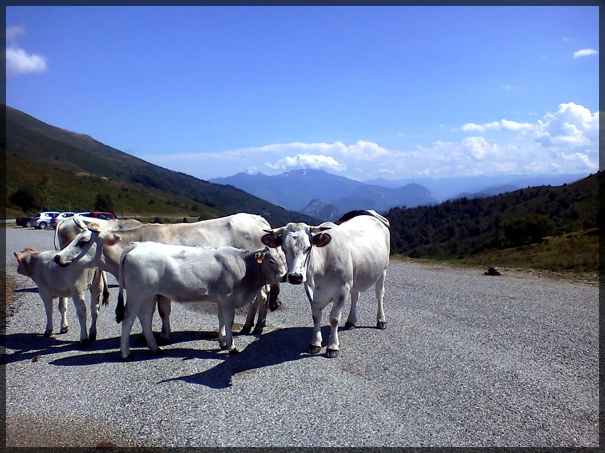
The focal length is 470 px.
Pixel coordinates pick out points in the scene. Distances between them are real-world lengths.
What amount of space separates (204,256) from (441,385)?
4776 mm

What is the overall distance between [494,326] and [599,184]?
4911 cm

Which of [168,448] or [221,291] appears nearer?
[168,448]

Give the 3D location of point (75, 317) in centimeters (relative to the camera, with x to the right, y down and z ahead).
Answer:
(-574, 231, 1191)

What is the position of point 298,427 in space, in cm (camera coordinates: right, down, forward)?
(-6, 263, 615)

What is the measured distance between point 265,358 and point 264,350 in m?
0.46

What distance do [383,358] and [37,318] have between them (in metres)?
8.57

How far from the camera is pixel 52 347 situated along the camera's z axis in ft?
30.7

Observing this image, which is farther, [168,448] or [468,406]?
[468,406]

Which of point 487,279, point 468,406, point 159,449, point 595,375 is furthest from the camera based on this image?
point 487,279

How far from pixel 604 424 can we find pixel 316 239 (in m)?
5.04

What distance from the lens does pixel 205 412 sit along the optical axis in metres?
6.55

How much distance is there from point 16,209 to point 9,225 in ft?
87.9

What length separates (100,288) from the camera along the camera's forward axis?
10273 mm

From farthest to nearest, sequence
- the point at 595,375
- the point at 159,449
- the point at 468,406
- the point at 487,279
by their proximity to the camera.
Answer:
the point at 487,279 > the point at 595,375 > the point at 468,406 > the point at 159,449

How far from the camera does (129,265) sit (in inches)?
332

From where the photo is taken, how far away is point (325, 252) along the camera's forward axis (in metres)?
9.06

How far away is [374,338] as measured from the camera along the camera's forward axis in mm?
10203

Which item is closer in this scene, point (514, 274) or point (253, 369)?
point (253, 369)

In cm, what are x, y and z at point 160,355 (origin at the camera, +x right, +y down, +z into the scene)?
(-262, 240, 871)

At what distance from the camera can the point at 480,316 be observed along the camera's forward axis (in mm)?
12453

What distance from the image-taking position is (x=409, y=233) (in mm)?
68938

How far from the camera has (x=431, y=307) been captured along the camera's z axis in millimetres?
13555
